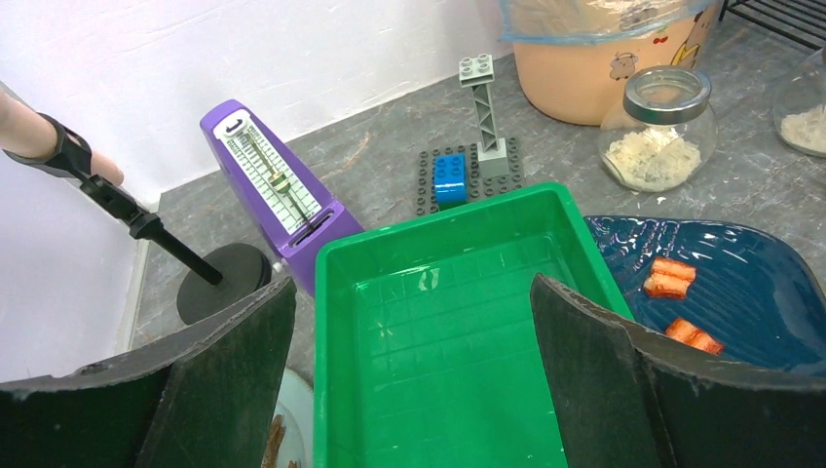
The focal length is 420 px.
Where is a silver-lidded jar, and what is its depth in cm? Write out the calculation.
Location: (657, 136)
Edge pixels: (647, 68), (666, 189)
Span in the image = √((666 - 647)² + (189 - 68)²) = 122 px
Physical span ≈ 11.7 cm
Distance from the camera = focal length × physical span / span in the image = 420 × 11.7 / 122 = 40.3 cm
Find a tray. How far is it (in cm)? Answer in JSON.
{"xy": [434, 395], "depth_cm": 35.9}
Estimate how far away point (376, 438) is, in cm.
34.9
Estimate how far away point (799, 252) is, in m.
0.358
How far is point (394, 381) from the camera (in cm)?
37.5
